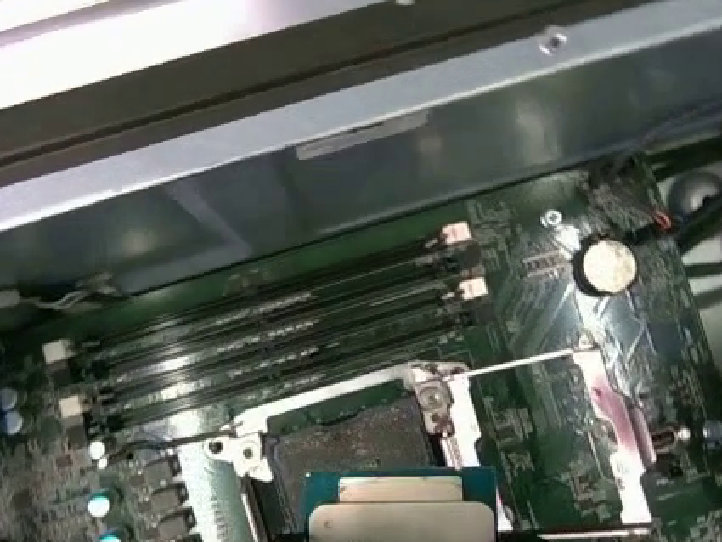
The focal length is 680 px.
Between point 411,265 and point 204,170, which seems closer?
point 204,170

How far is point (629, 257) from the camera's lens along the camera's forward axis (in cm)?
25.2

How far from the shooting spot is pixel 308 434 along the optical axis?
0.24 meters

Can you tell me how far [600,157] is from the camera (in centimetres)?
25.8

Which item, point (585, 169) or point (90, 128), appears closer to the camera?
point (90, 128)

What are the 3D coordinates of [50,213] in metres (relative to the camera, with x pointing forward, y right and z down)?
(0.106, -0.049, -0.009)

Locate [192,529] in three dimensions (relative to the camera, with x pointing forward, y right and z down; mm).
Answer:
(243, -62, 95)

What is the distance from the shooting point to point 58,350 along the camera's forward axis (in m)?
0.23

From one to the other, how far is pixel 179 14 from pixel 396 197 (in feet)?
0.44

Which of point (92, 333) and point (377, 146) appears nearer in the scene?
point (377, 146)

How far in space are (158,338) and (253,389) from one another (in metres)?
0.04

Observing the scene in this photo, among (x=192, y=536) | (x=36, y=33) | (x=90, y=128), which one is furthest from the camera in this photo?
(x=36, y=33)

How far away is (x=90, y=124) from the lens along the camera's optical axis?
0.11 m

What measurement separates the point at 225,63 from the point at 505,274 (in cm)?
17.0

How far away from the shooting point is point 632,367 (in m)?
0.25

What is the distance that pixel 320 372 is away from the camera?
25.0cm

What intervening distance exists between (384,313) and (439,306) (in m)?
0.02

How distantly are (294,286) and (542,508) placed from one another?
0.12m

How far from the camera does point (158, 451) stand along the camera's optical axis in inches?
9.70

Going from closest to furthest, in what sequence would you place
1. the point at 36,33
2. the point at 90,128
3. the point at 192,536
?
the point at 90,128, the point at 192,536, the point at 36,33

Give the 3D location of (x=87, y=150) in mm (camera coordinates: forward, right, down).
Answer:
(107, -43, -19)

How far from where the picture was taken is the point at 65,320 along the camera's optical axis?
0.25 m

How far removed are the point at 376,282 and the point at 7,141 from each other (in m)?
0.16
